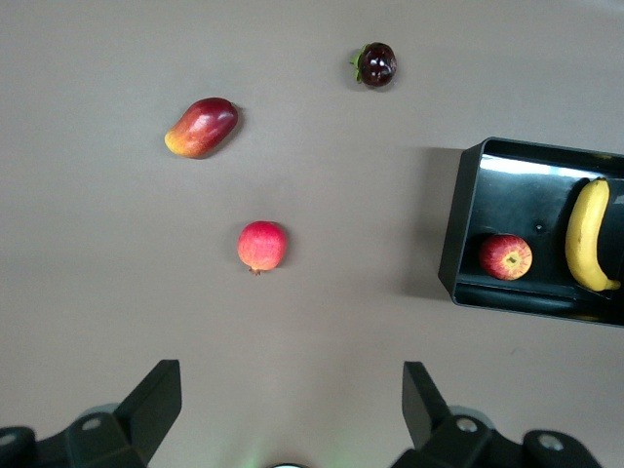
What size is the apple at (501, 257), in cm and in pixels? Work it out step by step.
Physical size ≈ 7.5 cm
Endpoints: (479, 257), (531, 257)
Apparent size = 531 − 479 = 52 px
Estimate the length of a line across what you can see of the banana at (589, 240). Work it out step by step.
Physical size ≈ 17.1 cm
Endpoints: (583, 187), (595, 291)
Apparent size = √((595 − 583)² + (291 − 187)²) = 105 px
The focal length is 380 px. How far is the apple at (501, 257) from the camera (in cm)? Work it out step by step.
Depth = focal length × physical size ÷ apparent size = 380 × 7.5 ÷ 52 = 54.8 cm
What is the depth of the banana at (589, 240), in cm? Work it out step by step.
Depth = focal length × physical size ÷ apparent size = 380 × 17.1 ÷ 105 = 61.9 cm
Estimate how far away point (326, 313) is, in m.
0.666
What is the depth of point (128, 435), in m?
0.110
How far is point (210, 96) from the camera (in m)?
0.608
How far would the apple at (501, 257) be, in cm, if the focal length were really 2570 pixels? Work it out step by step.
Depth = focal length × physical size ÷ apparent size = 2570 × 7.5 ÷ 52 = 370.7 cm
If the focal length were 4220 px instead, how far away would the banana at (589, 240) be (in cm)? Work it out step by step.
Depth = focal length × physical size ÷ apparent size = 4220 × 17.1 ÷ 105 = 687.3 cm
